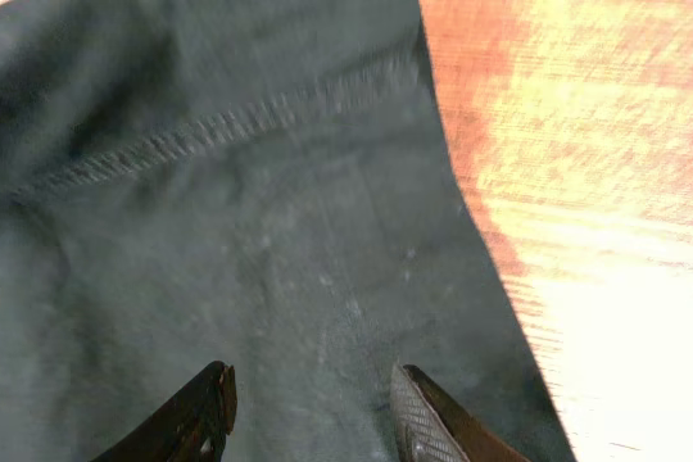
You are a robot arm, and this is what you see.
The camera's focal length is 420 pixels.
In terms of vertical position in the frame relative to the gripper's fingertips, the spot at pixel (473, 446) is further down.
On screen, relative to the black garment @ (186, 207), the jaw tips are lower.
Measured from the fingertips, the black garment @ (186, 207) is 9.7 cm away.
